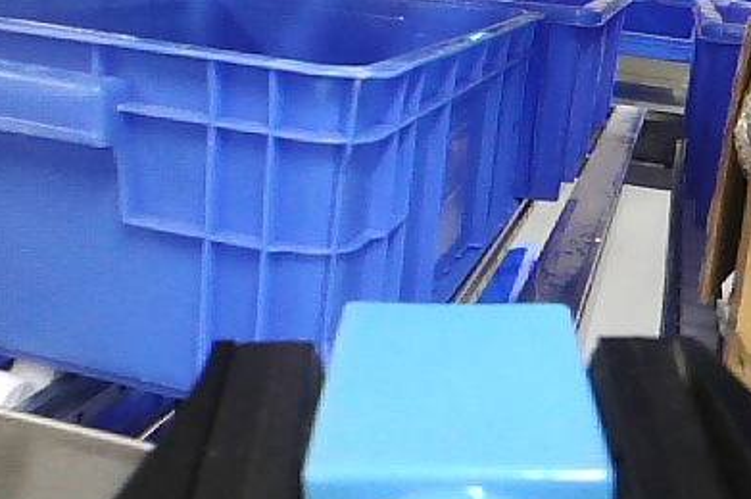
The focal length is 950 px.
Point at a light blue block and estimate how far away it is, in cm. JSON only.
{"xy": [458, 478], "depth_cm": 8.9}
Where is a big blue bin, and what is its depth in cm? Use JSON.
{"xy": [112, 171], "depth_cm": 41.9}
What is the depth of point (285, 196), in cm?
39.7
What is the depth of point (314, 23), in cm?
79.4
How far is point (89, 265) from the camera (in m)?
0.434
